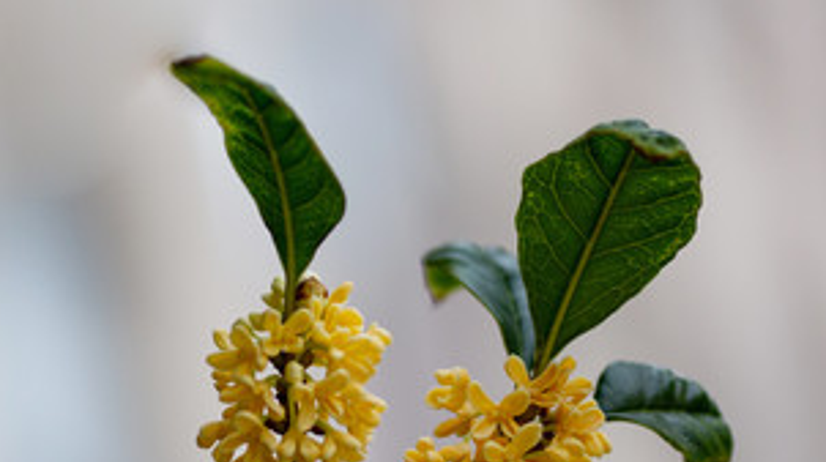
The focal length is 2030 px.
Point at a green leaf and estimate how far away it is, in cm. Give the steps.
Pixel: (600, 225)
Edge pixels: (531, 370), (660, 132)
Size in pixels = √((660 - 531)² + (370 - 132)²) = 271 px
True size ≈ 4.3 cm
Distance from the camera = focal length · true size / size in pixels = 2030 · 4.3 / 271 = 32.2 cm
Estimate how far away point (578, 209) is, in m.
0.322
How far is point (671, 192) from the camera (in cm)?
31.6
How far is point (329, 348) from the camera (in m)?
0.305
